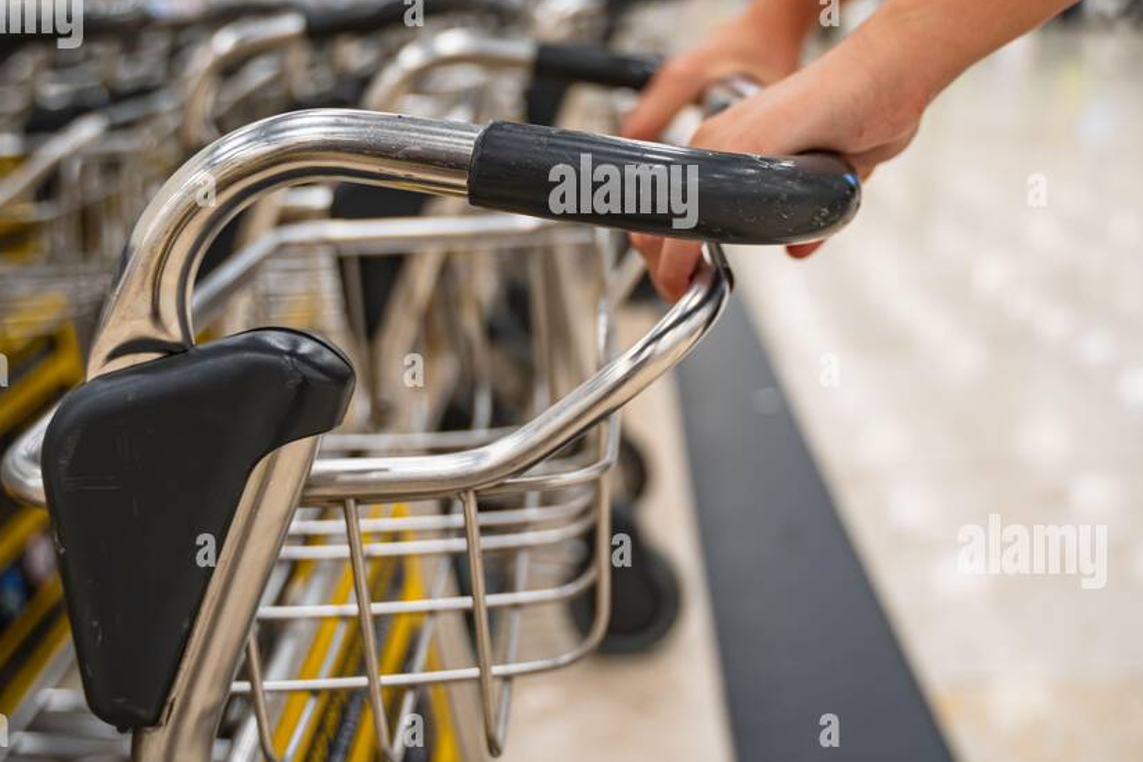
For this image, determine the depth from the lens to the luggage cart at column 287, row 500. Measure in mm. approx. 656 mm
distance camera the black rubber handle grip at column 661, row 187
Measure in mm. approx. 614 mm
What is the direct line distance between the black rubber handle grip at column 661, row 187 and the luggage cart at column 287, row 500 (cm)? approx. 19.1 cm
